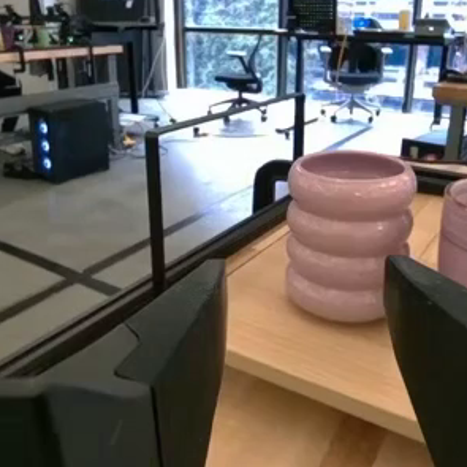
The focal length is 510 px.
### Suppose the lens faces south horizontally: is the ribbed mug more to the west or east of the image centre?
west

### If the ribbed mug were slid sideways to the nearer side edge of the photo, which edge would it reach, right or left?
right

